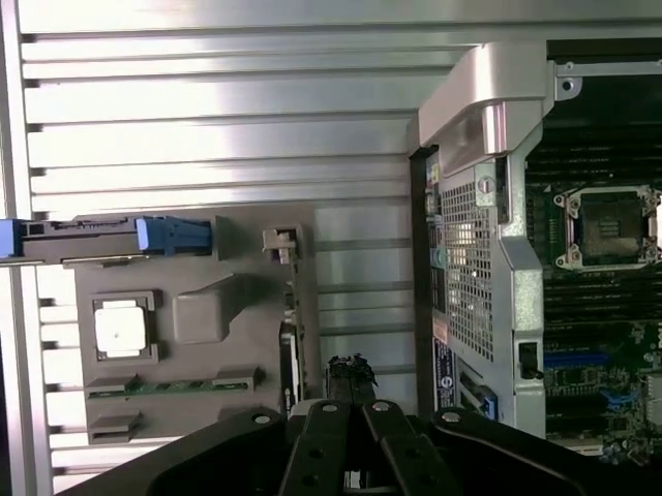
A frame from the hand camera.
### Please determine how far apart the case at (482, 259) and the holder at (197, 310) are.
17.2 centimeters

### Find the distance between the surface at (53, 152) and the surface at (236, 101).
17.5 centimeters

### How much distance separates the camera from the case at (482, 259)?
24.9 centimeters

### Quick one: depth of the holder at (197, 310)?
23.1 centimeters

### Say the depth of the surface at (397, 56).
37.1 centimeters

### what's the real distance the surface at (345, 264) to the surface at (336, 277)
1.5 centimeters

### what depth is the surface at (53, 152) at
37.0 centimeters

